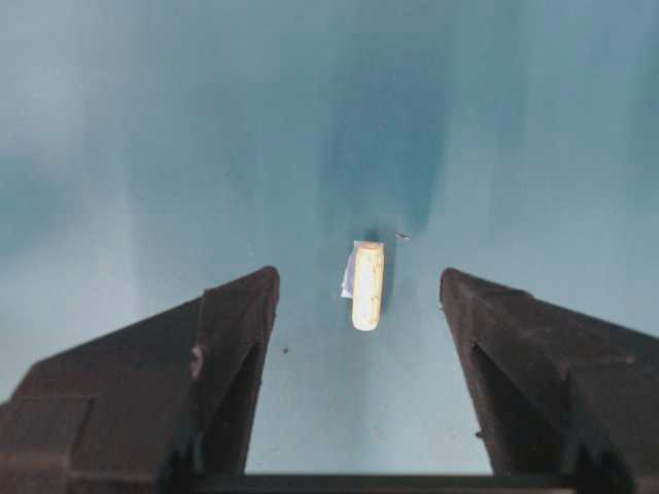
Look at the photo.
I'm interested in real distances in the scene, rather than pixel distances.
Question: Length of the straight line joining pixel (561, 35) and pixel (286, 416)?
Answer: roughly 125 mm

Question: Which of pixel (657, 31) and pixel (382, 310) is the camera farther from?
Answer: pixel (382, 310)

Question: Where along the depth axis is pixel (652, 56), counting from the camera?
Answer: roughly 153 mm

